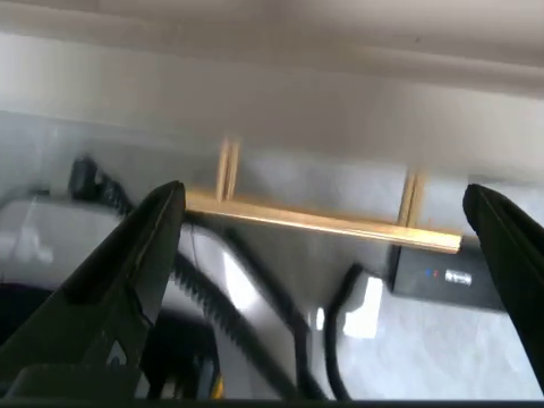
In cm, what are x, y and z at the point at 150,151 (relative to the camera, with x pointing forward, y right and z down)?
(64.7, -20.7, -9.0)

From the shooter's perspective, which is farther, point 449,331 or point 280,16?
point 449,331

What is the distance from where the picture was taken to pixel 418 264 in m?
0.619

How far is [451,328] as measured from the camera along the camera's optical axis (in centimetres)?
63.9

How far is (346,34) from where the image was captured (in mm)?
245

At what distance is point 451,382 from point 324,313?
0.892ft

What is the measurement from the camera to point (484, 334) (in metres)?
0.633

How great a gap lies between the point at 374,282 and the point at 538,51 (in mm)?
484

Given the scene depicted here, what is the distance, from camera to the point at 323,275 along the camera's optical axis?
2.203 feet

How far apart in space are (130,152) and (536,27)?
0.591 metres

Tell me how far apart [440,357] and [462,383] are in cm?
7.0

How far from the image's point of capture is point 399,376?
2.222 feet

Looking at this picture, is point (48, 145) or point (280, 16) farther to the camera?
point (48, 145)

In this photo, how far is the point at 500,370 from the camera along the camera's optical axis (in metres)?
0.642

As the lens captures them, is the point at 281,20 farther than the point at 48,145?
No

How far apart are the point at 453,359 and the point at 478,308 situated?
110mm

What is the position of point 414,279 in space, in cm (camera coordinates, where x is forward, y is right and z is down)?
(62.6, 24.8, 13.2)

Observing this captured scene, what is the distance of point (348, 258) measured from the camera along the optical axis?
0.650 m

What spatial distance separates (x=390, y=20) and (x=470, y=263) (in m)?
0.504

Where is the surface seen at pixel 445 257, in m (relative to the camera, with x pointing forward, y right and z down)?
(0.610, 0.298, 0.092)

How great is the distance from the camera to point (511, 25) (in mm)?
227
